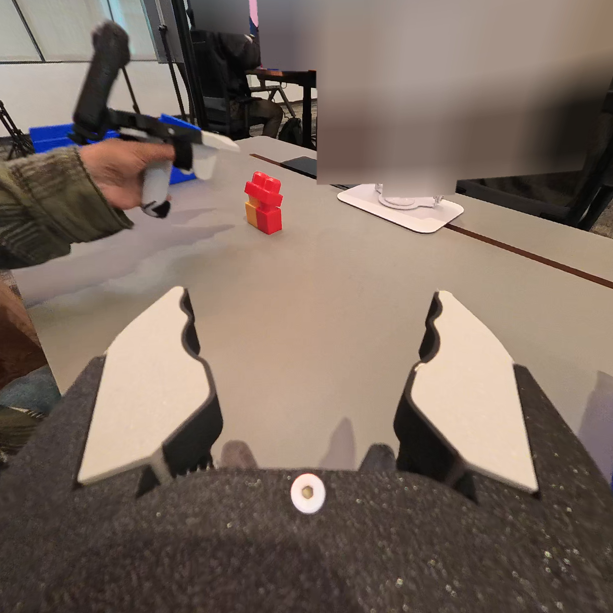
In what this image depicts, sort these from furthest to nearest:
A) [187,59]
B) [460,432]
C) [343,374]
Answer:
1. [187,59]
2. [343,374]
3. [460,432]

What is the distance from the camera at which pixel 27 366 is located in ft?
2.728

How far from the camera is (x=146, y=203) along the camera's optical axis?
0.384 meters

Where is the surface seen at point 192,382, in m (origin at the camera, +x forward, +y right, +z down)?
(0.075, -0.030, 0.020)

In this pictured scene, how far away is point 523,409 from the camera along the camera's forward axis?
0.225 ft

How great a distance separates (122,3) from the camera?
369.7 cm

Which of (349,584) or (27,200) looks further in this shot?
(27,200)

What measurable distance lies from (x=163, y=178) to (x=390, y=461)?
436mm

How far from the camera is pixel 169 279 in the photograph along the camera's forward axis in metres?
0.387

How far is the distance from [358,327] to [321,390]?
9.4 centimetres

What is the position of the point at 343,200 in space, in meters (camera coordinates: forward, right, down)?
(0.578, 0.079, -0.224)

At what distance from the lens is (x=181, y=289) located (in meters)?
0.117

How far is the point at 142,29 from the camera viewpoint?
3.943 metres

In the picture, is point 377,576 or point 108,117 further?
point 108,117

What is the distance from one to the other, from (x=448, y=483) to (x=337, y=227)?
47.4cm

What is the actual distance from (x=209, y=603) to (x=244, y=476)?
16 millimetres

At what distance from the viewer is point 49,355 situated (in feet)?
0.966

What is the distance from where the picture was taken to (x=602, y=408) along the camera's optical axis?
25.4cm

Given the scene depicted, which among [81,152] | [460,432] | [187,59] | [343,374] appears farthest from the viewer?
[187,59]

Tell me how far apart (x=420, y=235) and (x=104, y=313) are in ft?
1.602

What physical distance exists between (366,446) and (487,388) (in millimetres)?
183

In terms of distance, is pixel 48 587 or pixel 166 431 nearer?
pixel 48 587

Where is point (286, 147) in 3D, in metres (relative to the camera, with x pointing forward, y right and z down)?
(0.866, -0.063, -0.503)
